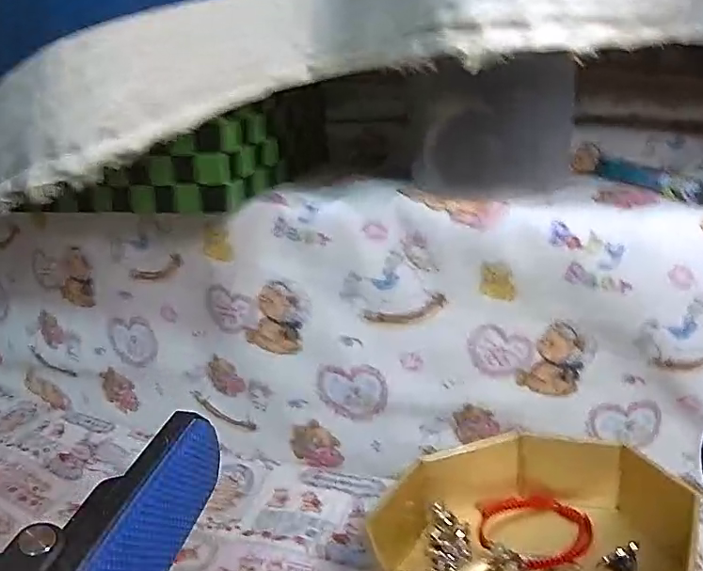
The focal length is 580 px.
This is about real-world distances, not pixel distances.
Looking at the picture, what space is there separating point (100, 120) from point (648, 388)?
251 mm

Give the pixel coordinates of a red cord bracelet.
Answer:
(539, 531)

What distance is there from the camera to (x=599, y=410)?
24.5 centimetres

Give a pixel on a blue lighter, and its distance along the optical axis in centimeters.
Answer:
(651,172), 24.1 centimeters

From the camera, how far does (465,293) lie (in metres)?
0.24

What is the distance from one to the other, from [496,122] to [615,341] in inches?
4.26

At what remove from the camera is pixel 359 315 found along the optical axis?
0.26 meters

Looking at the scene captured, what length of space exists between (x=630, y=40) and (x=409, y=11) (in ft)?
0.27

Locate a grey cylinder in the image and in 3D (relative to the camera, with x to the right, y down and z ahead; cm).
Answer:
(501, 139), at (6.3, -6.3, 23.7)

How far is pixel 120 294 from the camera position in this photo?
303mm

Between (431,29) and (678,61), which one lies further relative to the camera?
(678,61)

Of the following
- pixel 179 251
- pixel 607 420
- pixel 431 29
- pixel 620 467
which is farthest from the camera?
pixel 179 251

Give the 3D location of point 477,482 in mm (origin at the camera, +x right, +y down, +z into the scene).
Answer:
(54, 90, 248)

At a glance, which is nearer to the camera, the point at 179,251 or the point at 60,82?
the point at 60,82

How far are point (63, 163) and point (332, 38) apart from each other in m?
0.12

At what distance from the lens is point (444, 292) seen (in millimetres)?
248

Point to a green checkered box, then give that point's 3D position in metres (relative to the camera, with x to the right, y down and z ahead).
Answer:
(218, 169), at (-0.057, -0.048, 0.237)

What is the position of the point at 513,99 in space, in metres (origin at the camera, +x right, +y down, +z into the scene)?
(0.067, -0.079, 0.230)

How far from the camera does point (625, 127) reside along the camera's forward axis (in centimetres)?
29.7

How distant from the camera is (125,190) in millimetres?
255

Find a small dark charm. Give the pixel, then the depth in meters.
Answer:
[623, 560], 0.193 meters

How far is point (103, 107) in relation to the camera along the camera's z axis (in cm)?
18.5
